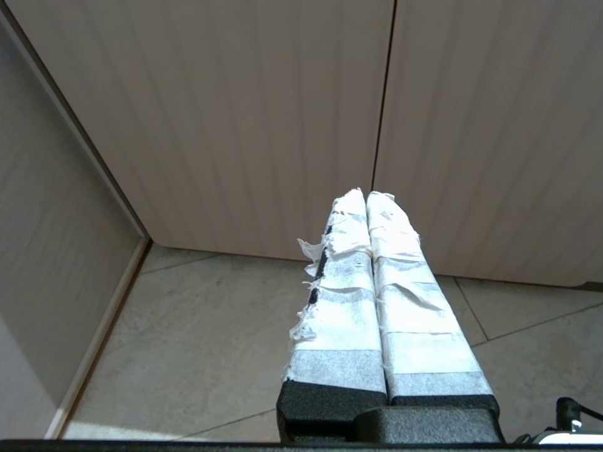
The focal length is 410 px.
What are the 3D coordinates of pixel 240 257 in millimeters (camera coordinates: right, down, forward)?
(-129, 69, 896)

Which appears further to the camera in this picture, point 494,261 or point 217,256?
point 217,256

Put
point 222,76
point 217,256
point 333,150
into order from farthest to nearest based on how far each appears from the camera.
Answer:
point 217,256, point 333,150, point 222,76

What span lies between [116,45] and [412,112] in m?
0.349

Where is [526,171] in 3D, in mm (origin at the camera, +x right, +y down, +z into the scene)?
(305, -75, 537)

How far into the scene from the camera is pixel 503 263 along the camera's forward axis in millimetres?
723

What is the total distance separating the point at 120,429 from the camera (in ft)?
2.304

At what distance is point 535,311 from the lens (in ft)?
2.565

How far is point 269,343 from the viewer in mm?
776

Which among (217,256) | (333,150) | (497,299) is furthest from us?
(217,256)

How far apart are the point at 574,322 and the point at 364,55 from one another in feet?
2.223

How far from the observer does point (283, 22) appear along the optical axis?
427 mm

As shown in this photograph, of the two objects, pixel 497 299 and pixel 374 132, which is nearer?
pixel 374 132

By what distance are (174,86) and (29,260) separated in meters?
0.331

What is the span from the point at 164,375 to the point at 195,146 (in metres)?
0.422

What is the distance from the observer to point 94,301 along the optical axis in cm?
75.6

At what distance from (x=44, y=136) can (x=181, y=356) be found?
427mm

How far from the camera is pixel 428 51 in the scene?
0.423 m

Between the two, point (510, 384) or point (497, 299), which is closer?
point (510, 384)

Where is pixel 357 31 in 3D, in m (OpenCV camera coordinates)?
(0.057, -0.200, 0.421)

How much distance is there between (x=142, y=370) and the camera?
760 millimetres

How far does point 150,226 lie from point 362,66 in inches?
20.88

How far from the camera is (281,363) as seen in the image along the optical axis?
75.6cm
